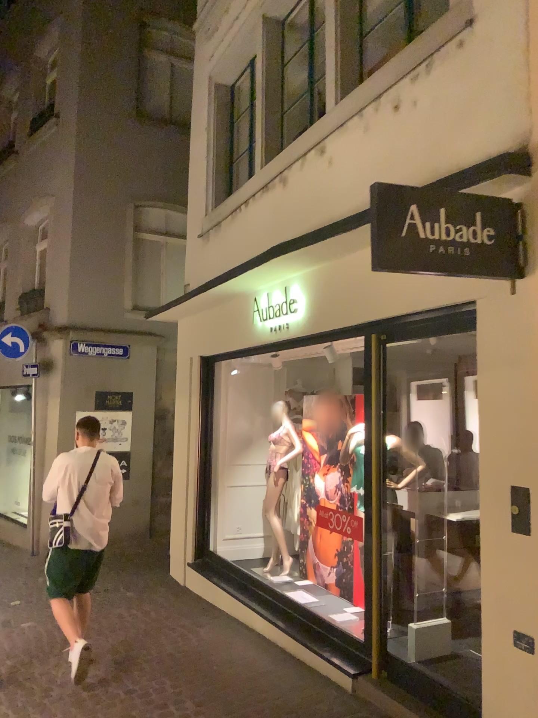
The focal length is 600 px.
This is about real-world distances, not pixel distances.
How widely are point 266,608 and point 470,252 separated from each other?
352 cm

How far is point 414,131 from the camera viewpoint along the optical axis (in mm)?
3455

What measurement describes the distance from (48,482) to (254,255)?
2.25 meters

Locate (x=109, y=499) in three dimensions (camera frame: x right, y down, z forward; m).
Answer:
(-1.17, 1.09, 4.41)

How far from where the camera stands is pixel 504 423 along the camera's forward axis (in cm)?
278

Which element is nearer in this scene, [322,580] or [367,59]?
[367,59]

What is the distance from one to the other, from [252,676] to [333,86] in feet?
13.7

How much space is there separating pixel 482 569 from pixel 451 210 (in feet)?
5.48

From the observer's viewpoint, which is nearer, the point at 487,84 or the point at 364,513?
the point at 487,84

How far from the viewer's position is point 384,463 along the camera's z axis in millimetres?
3973

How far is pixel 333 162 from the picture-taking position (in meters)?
4.27

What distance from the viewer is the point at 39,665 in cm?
413

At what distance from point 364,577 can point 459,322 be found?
1733 millimetres

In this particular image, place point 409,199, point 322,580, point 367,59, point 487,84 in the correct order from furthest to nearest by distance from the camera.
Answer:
point 322,580, point 367,59, point 487,84, point 409,199

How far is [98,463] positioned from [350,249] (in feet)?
7.74

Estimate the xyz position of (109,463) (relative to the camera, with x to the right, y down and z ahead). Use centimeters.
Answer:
(-118, 83, 444)

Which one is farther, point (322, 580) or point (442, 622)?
point (322, 580)

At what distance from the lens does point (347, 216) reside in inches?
153

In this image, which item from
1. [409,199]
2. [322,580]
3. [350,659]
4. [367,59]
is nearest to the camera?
[409,199]

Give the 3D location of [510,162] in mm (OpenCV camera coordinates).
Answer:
(1112, -865, 2740)

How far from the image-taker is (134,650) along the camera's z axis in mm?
4328

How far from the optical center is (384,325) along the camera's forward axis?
12.5ft

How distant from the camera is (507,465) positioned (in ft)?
8.99
